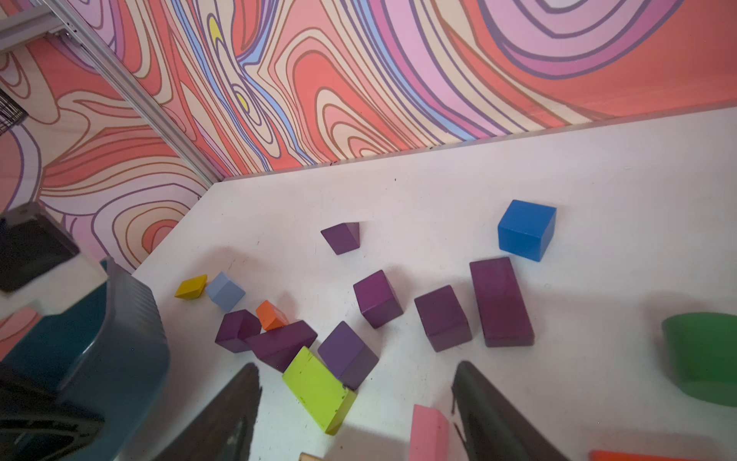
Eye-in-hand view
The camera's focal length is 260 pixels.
**Measuring horizontal pixel position from the image's left edge, is the lime-green block located at [326, 397] farther from that edge than the purple cube located at [443, 319]?**
no

**Suppose the blue cube located at [528, 219] is centered in the frame; which way should the camera turn to center the lime-green block located at [326, 397] instead, right or left?**
left

**The blue cube located at [528, 219] gets reached by a sideways scan starting at the image centre if the scan goes which way, left or right?**
right

